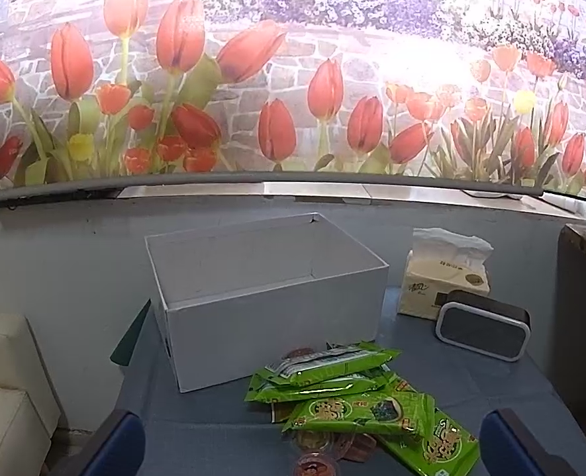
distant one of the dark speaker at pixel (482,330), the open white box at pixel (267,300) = The dark speaker
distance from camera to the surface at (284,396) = 40 centimetres
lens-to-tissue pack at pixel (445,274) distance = 59 centimetres
